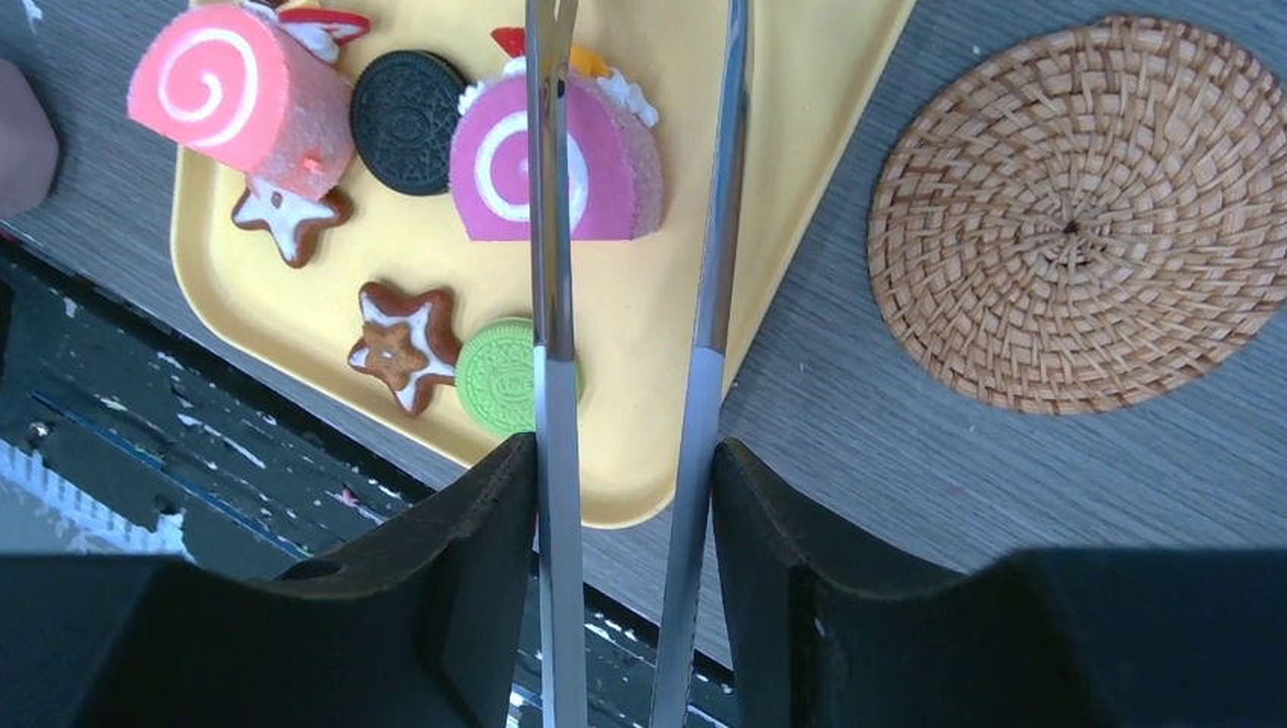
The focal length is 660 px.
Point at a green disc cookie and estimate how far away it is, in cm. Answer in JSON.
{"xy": [494, 367], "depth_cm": 23.0}
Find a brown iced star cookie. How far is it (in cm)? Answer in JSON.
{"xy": [404, 352], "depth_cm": 23.4}
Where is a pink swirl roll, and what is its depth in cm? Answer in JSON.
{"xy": [234, 91], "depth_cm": 19.6}
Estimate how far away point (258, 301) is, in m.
0.267
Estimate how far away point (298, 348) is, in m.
0.266
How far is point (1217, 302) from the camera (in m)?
0.175
